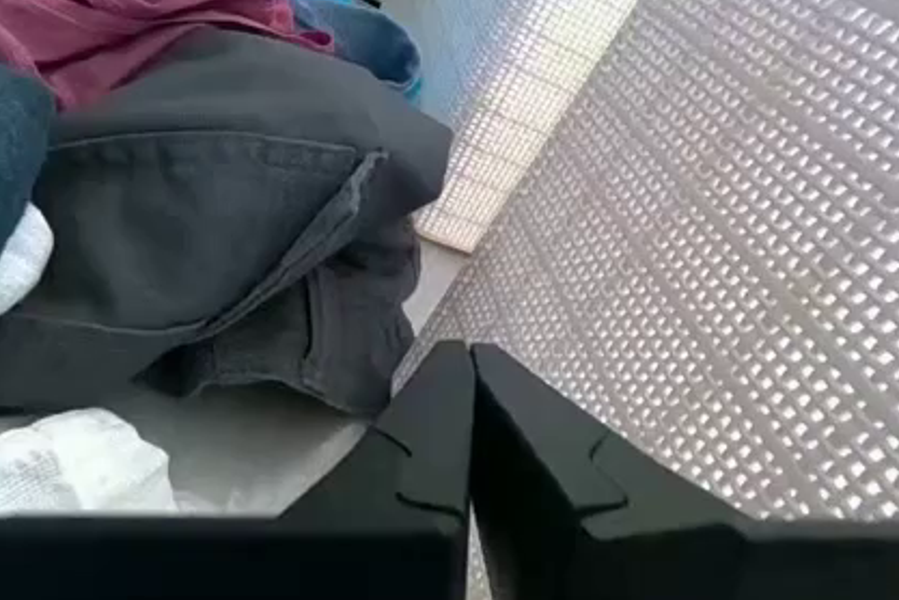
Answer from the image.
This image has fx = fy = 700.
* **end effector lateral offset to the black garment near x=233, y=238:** Left 2.4 inches.
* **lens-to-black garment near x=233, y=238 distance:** 8.1 inches.
